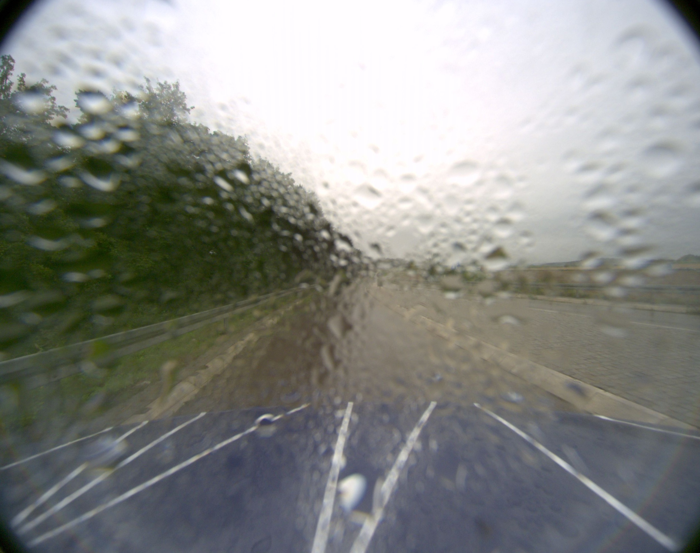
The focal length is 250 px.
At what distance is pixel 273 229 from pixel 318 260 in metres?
22.9

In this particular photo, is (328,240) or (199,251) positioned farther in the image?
(328,240)

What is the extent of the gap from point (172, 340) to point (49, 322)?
8.74 metres

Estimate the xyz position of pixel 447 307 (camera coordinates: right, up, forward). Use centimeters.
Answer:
(385, -113, 980)

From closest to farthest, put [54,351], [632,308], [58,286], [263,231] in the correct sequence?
[54,351] → [58,286] → [632,308] → [263,231]

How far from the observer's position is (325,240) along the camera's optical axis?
116 ft

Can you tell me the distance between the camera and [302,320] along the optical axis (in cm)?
956

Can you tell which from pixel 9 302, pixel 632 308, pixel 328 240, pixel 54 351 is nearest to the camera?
pixel 9 302

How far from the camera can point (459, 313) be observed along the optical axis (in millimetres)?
8383

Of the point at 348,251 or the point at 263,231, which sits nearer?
the point at 263,231

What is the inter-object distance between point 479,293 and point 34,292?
812 inches

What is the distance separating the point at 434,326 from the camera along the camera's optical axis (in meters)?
6.67

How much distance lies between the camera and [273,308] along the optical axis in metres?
11.9

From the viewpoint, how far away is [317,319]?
949 centimetres

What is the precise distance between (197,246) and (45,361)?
8762 mm

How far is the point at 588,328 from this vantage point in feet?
19.0

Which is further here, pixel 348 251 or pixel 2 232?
pixel 348 251

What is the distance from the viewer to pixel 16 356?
17.6 ft

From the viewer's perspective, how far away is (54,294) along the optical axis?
7.12 m

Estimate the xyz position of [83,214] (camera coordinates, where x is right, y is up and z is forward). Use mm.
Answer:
(-9734, 2341, 8929)

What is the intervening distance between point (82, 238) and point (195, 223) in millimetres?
4076

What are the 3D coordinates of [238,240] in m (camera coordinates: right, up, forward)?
(-7.46, 2.56, 16.18)

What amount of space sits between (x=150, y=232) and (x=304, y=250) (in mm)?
21171
